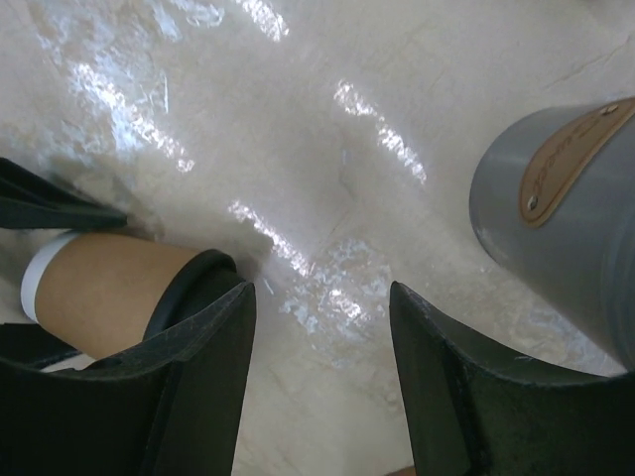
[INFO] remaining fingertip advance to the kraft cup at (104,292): 2.6 cm
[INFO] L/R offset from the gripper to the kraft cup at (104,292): 11.2 cm left
